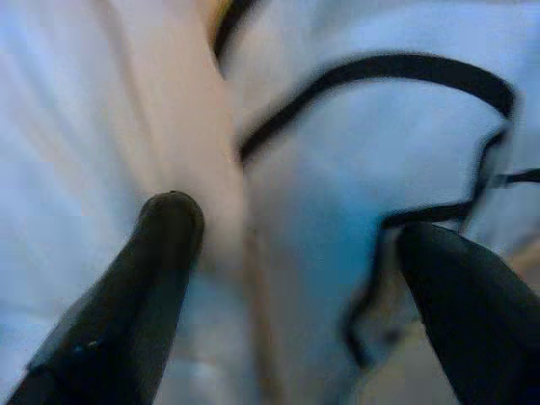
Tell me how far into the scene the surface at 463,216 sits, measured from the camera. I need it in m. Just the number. 0.107
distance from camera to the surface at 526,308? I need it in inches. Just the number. 2.4
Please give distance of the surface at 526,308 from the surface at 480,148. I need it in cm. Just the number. 5.4
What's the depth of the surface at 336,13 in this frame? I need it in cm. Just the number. 8.5
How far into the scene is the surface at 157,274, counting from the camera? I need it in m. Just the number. 0.071
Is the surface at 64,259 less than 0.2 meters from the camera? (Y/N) Y.
